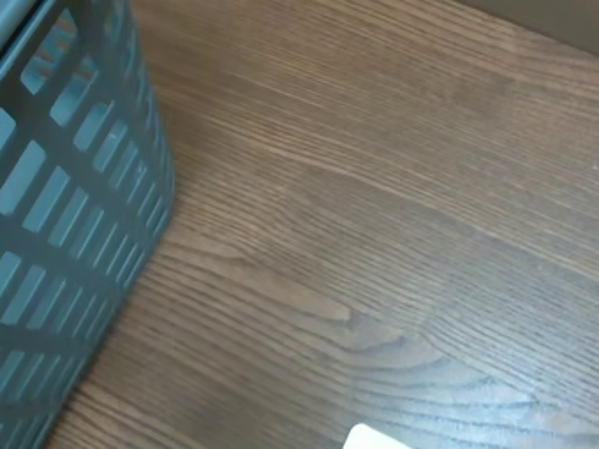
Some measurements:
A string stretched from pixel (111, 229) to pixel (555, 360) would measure 29.2 cm.
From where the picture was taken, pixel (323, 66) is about 44.5 cm away.
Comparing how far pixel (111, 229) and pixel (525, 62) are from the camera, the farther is pixel (525, 62).
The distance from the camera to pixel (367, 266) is 39.6 cm.
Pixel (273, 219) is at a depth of 40.8 cm.
